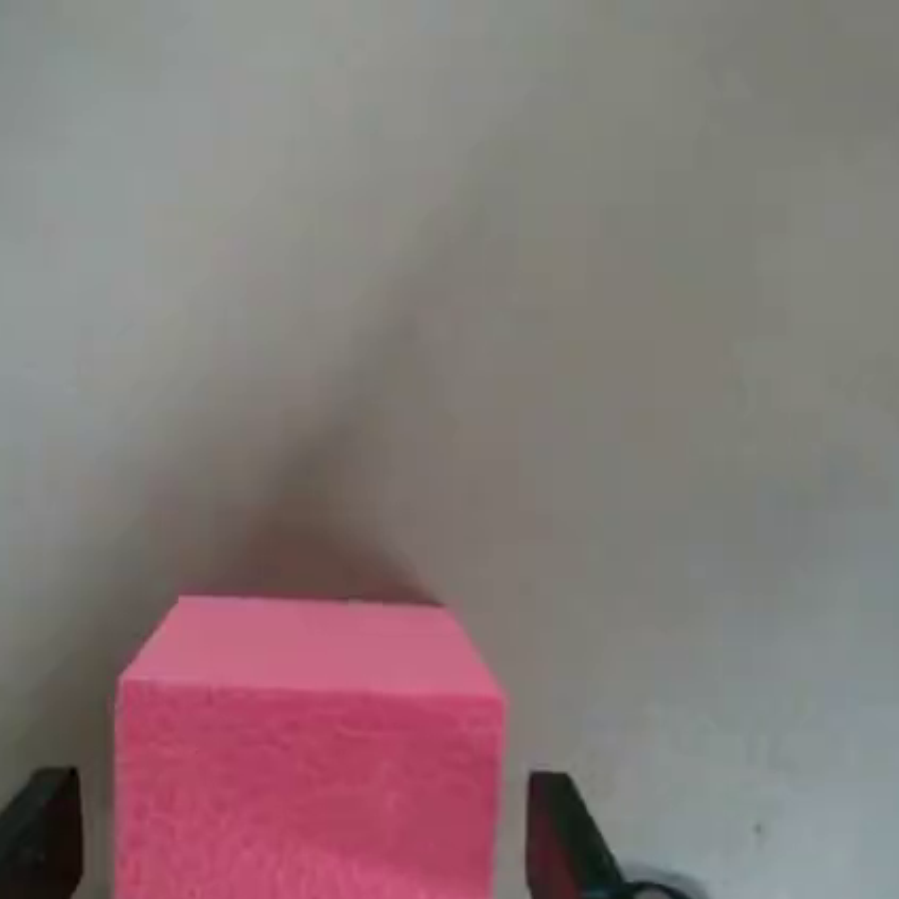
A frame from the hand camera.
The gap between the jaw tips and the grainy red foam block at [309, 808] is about 4 cm.
